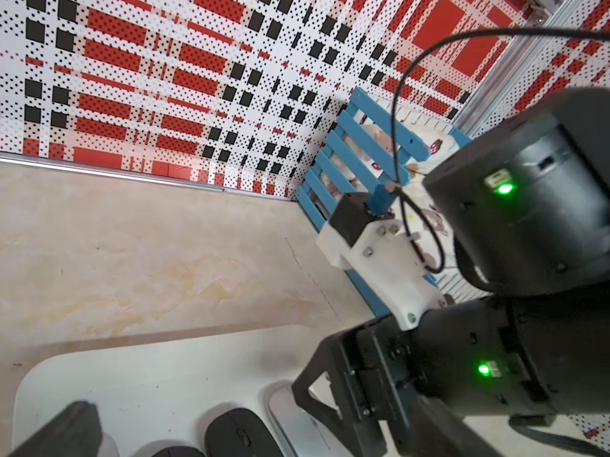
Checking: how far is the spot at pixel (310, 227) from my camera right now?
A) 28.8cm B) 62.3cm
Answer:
B
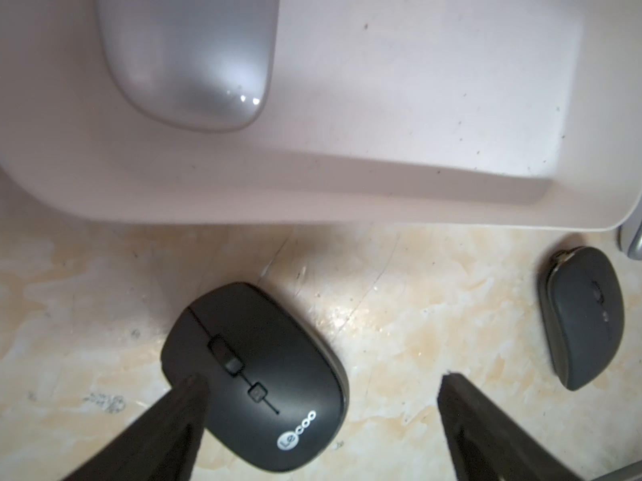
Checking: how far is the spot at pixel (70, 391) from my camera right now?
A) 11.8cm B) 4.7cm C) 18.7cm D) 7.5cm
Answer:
A
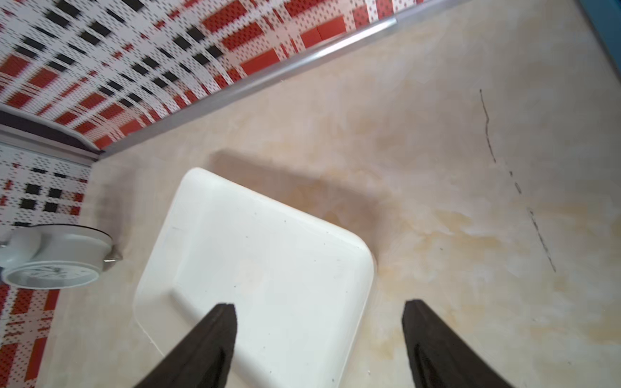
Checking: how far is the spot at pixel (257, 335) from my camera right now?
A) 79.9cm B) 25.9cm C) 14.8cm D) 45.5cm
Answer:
B
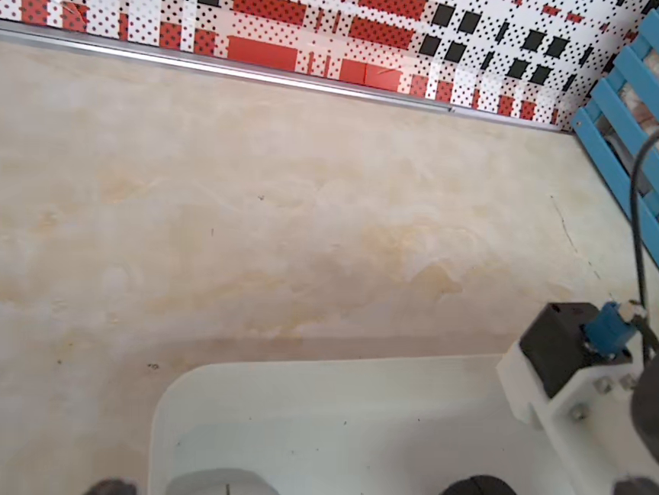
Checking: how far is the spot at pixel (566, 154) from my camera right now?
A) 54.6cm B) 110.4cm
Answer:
A
